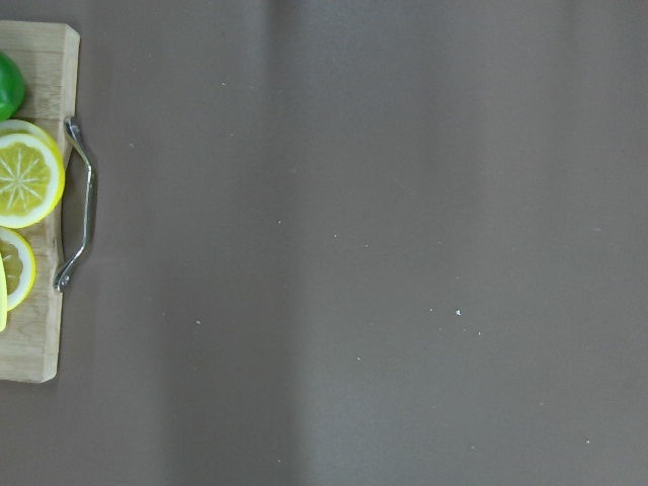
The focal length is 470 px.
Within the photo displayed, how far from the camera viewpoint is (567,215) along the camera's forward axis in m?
0.315

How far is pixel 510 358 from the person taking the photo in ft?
1.037

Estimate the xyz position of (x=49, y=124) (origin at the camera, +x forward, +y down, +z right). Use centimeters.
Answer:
(30.7, -7.7, -18.2)

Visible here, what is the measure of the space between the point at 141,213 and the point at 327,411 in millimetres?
187

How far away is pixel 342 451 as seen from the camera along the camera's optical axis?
31.9 centimetres

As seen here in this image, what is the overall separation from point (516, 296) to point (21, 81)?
1.142 ft

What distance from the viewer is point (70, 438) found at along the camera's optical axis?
1.062 feet

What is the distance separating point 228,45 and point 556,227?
25.5cm

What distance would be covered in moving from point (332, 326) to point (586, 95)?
23.2cm

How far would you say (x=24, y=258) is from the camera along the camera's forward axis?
0.304m

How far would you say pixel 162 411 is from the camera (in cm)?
32.2

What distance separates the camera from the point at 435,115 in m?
0.317

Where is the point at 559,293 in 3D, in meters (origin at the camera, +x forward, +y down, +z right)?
(0.315, 0.035, 0.158)

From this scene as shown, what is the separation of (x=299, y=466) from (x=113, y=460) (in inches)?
5.05

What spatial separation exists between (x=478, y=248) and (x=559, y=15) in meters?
0.166

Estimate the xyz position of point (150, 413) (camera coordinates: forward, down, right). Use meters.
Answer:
(0.322, 0.119, -0.120)

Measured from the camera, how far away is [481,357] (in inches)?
12.47

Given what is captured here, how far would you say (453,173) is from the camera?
317 millimetres
